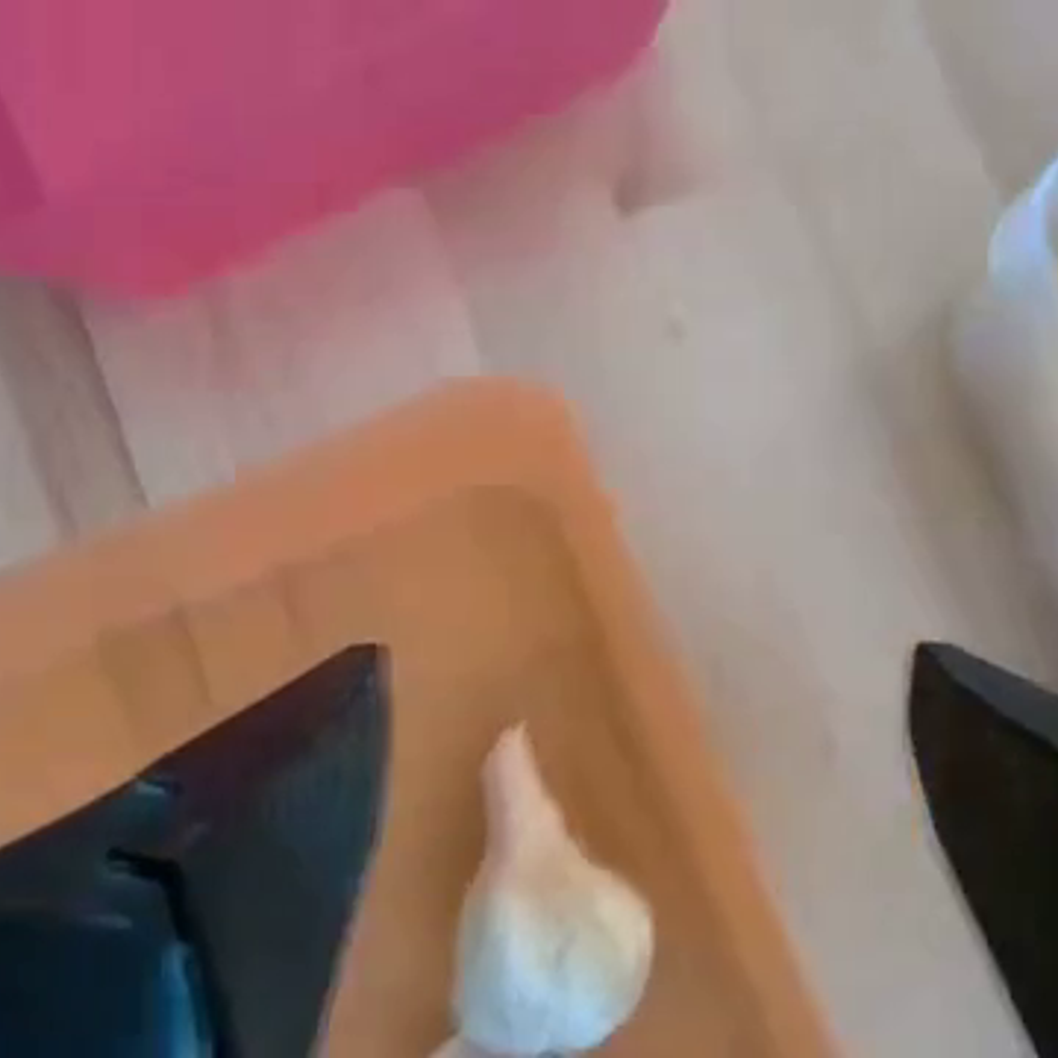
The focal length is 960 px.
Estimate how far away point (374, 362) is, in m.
0.247
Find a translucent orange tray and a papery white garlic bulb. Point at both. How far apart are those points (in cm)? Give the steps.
Translucent orange tray: pixel (66, 677), depth ~ 24.2 cm
Papery white garlic bulb: pixel (542, 918), depth ~ 19.2 cm
Gap across the image ~ 12.8 cm
Depth gap = 24.2 - 19.2 = 5.0 cm
Straight-line distance = sqrt(gap across the image**2 + depth gap**2) = sqrt(12.8**2 + 5.0**2) = 13.7 cm
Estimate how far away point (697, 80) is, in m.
0.251
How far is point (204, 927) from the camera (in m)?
0.063
